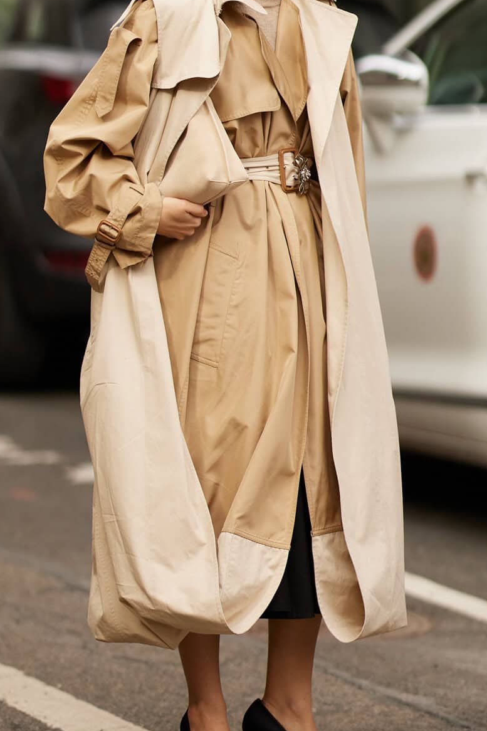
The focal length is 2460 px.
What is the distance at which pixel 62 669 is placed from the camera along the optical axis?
5496 millimetres

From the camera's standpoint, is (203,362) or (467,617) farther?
(467,617)

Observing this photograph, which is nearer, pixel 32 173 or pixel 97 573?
pixel 97 573

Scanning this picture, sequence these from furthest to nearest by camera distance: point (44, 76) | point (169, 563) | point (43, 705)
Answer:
point (44, 76) > point (43, 705) > point (169, 563)

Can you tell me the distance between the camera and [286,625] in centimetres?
451

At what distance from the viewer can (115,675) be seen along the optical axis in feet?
18.0

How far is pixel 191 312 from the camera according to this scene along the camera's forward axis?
14.4 ft

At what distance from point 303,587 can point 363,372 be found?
1.31 feet

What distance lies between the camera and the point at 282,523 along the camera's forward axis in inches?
171

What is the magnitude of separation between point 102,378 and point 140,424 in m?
0.12

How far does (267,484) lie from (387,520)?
0.25 m

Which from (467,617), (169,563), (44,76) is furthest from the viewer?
(44,76)

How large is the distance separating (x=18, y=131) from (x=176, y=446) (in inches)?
193

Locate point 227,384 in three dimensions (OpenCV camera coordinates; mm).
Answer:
(-29, 34, 4373)

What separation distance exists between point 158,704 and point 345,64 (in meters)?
1.50

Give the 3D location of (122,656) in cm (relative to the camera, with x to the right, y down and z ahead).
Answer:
(-28, 66, 567)

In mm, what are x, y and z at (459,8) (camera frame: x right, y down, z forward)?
(642, -1062, 7280)

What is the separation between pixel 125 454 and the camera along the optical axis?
14.2 ft

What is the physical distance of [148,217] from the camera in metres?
4.34

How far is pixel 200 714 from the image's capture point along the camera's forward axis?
14.8ft

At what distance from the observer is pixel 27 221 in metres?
9.01

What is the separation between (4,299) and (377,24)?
1.77m

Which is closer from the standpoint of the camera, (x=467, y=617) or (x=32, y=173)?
(x=467, y=617)
